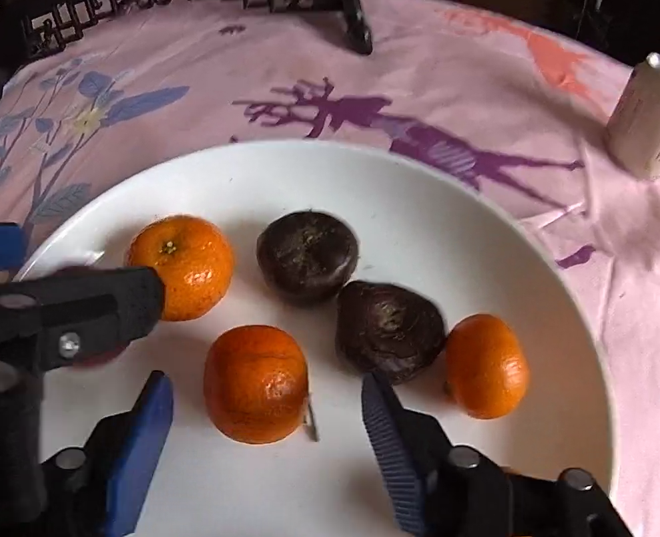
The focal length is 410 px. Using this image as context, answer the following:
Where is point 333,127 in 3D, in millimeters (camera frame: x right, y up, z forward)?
(4, 88, 246)

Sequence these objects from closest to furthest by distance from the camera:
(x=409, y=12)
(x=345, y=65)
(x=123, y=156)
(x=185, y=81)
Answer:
(x=123, y=156), (x=185, y=81), (x=345, y=65), (x=409, y=12)

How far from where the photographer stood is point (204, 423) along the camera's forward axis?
14.4 cm

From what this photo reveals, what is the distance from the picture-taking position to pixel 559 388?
0.469ft

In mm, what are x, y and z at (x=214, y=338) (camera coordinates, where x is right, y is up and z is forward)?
(-47, -29, 163)

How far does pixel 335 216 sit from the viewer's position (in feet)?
0.628

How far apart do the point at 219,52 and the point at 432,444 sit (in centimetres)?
33.4

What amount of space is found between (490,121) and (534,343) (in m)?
0.179

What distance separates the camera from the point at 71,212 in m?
0.202

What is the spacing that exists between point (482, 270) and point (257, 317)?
0.100 m

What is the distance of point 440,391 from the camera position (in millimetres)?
156

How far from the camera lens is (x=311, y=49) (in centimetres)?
31.2

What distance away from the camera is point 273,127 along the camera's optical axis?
9.63 inches

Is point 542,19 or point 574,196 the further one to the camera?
point 542,19

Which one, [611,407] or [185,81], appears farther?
[185,81]

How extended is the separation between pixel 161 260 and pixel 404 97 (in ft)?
0.713

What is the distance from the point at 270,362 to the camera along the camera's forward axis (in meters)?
0.122

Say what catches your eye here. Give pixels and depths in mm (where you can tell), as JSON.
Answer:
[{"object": "mandarin", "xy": [256, 383], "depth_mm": 118}, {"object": "pale can", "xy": [656, 116]}, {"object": "white plate", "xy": [510, 253], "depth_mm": 169}]
